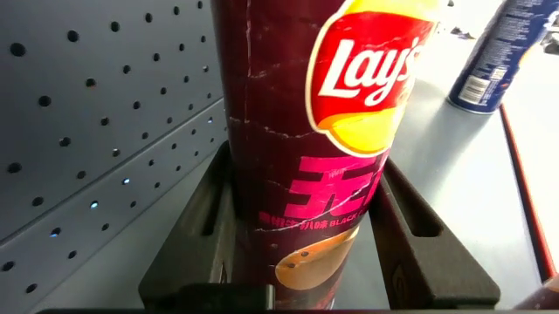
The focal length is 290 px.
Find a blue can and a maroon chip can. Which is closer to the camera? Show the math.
Blue can: pixel (522, 18), depth ≈ 31.7 cm
Maroon chip can: pixel (319, 55), depth ≈ 5.7 cm
Comparison: 5.7 < 31.7
Closer to the camera: maroon chip can
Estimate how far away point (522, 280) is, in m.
0.19
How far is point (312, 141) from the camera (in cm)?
7.0
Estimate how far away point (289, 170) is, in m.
0.08
